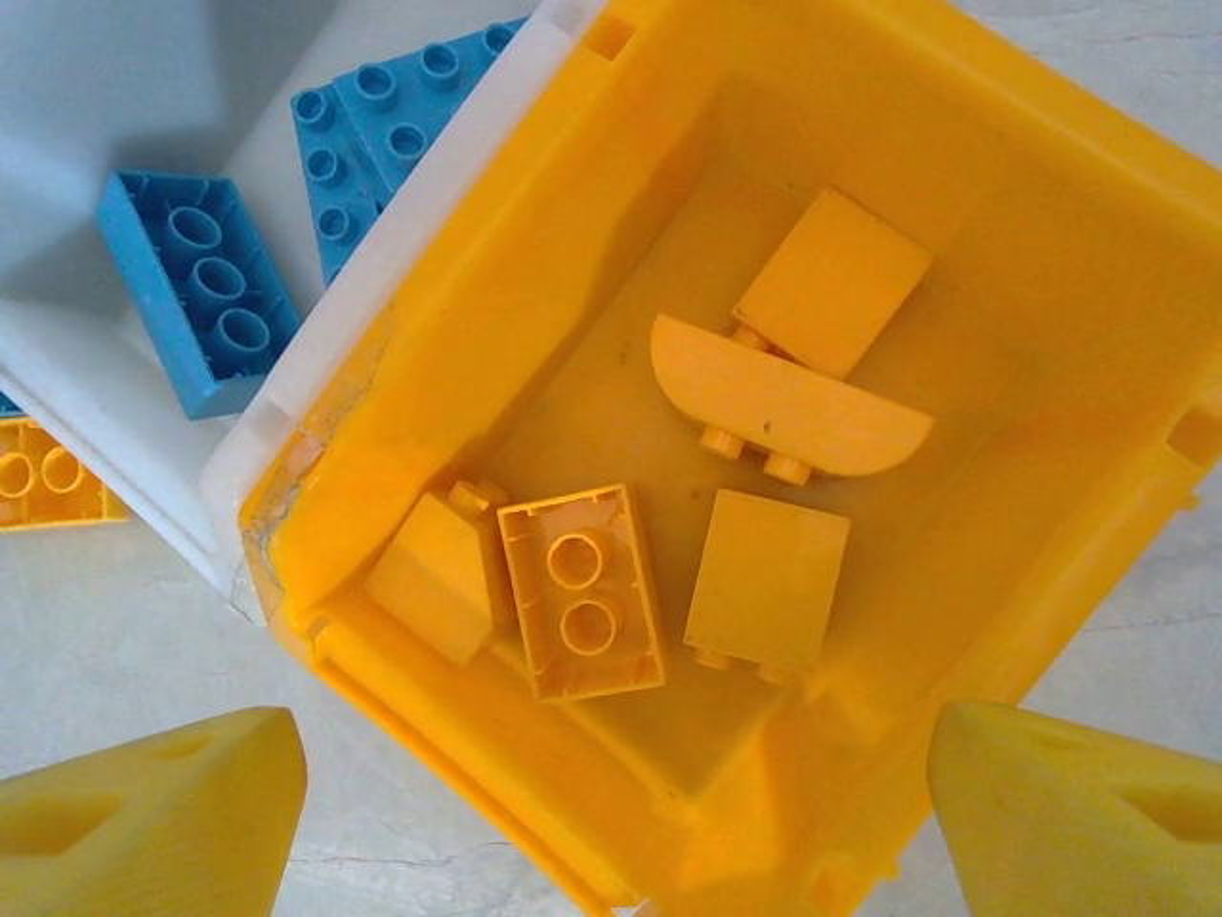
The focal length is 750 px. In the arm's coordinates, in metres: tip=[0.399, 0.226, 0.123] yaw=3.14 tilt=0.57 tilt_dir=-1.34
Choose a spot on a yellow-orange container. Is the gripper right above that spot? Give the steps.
Yellow-orange container: at (1054, 342)
Spot straight below the gripper: (665, 642)
Offset right in the image ≈ 0.091 m
Offset up in the image ≈ 0.067 m
Image right, in the arm's axes = (cos(yaw), sin(yaw)) = (cos(3.14), sin(3.14)) = (-1.000, 0.002)
Image up, in the arm's axes = (-sin(yaw), cos(yaw)) = (-0.002, -1.000)
Move = offset right · image right + offset up · image up = 0.091 · (-1.000, 0.002) + 0.067 · (-0.002, -1.000) = (-0.091, -0.067) m
Goal = tip + move = (0.399, 0.226) + (-0.091, -0.067) = (0.308, 0.159) m
Distance to move = √((-0.091)² + (-0.067)²) = 0.113 m
Lined up (within 0.02 m)? 0.113 ≥ 0.02, so no
